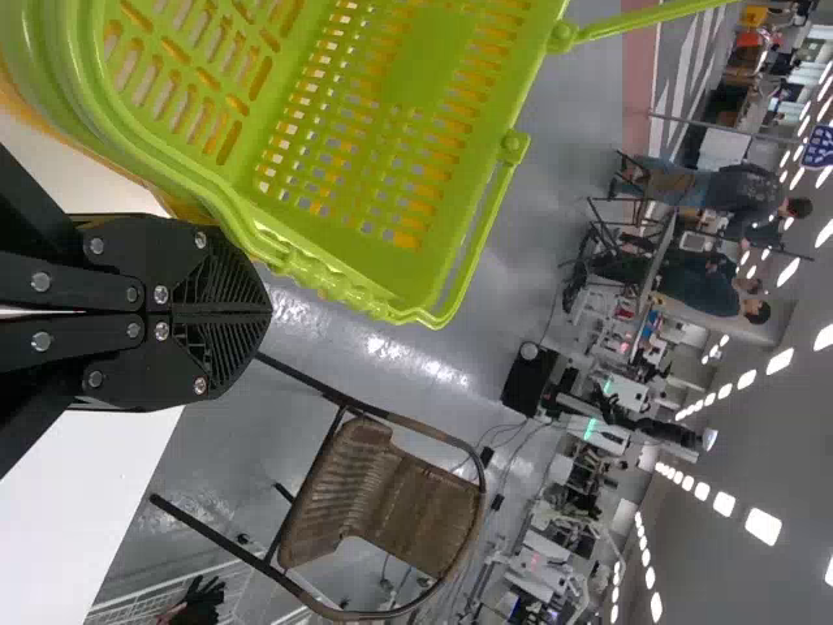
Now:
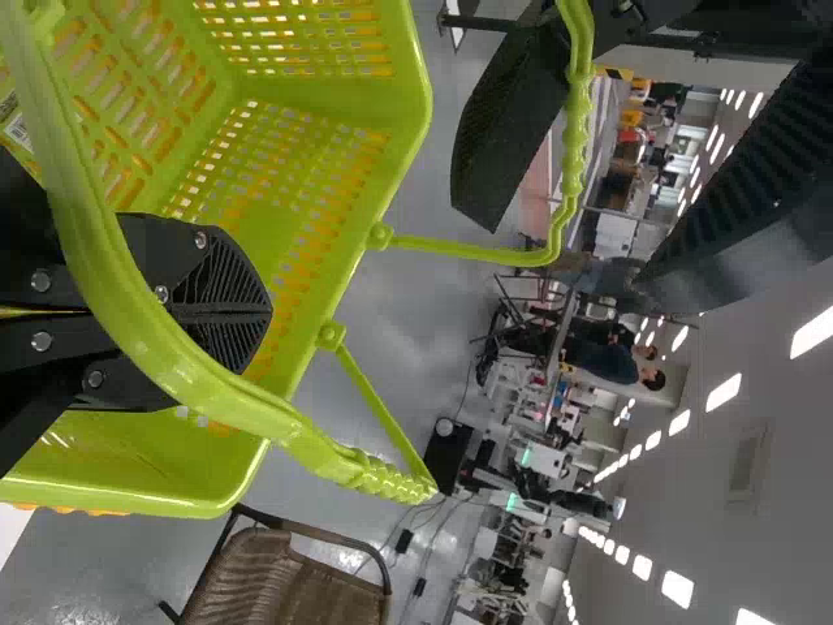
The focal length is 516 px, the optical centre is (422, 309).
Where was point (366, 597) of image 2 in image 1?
[461, 492]
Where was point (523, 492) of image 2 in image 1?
[608, 417]
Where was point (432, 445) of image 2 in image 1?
[517, 368]
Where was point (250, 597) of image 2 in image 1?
[356, 482]
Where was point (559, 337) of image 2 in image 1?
[653, 264]
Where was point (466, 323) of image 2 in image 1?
[555, 247]
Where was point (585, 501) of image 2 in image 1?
[672, 431]
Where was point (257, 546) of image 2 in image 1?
[363, 436]
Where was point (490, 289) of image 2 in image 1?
[581, 213]
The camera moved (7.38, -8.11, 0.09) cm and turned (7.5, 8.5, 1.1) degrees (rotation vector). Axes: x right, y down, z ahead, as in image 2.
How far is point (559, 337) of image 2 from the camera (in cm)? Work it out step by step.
In image 1: (653, 264)
Lens distortion: small
Corrected for the turn = (653, 264) rotated by (-7.5, -8.5, -1.1) degrees = (565, 329)
Shift in y = 329 - 337 = -8 px, too small to triangulate
Depth ≈ 479.0 cm
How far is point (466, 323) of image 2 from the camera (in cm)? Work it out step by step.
In image 1: (555, 247)
Lens distortion: small
Corrected for the turn = (555, 247) rotated by (-7.5, -8.5, -1.1) degrees = (475, 314)
Shift in x = 475 - 466 = 9 px, too small to triangulate
Depth ≈ 439.6 cm
